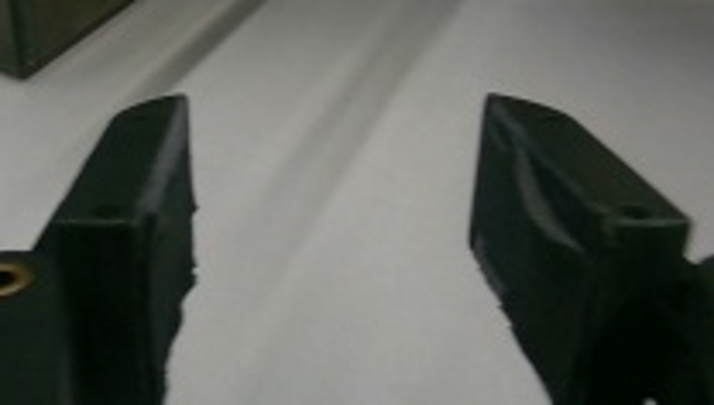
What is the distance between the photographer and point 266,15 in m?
0.313

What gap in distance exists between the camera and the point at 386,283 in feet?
0.701

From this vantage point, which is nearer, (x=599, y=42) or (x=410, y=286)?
(x=410, y=286)

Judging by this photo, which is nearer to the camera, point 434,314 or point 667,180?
point 434,314

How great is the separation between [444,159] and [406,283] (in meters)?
0.060

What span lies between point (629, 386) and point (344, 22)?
25.6 cm

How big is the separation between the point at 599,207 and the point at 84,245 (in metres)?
0.054

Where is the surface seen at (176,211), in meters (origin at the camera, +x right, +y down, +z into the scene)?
(-0.023, 0.001, 0.094)

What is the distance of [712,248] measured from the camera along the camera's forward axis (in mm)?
247

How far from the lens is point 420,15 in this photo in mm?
334

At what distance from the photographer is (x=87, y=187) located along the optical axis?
0.083 m

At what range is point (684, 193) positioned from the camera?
10.44 inches

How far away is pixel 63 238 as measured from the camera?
75 mm

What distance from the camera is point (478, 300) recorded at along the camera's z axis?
0.214 m

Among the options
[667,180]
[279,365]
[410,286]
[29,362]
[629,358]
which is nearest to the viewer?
[29,362]

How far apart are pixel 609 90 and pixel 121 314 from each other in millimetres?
269

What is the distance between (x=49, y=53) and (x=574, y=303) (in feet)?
0.762

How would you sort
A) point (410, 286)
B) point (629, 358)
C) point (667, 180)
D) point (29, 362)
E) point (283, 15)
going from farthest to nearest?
point (283, 15), point (667, 180), point (410, 286), point (629, 358), point (29, 362)

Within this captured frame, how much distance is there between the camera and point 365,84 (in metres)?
0.287

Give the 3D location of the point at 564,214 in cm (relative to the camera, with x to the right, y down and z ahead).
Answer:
(2.3, 0.1, 8.8)

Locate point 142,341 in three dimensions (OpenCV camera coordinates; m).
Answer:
(-0.024, 0.015, 0.080)

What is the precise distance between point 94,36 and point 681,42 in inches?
10.07

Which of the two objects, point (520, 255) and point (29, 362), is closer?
point (29, 362)
